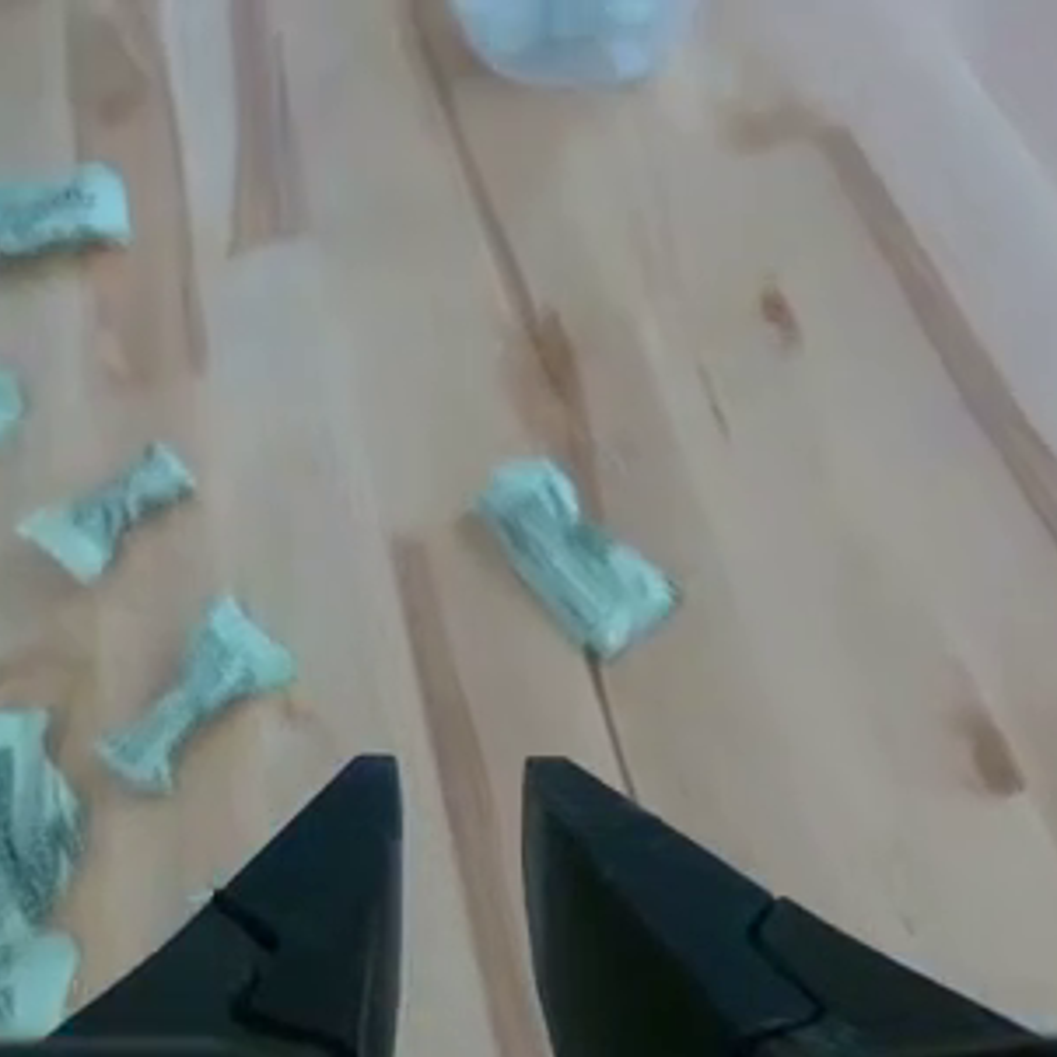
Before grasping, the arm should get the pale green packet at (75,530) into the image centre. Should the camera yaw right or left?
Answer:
left
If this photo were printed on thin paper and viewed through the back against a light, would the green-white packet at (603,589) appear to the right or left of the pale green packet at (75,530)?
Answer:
left
